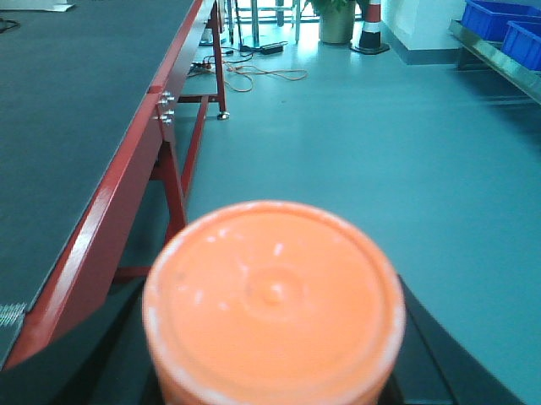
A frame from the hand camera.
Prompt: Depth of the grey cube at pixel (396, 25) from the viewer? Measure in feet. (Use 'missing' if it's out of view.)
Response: missing

Prompt: Where in the image can you see a fat orange cylinder? (Use 'missing' if it's out of view.)
Response: (274, 296)

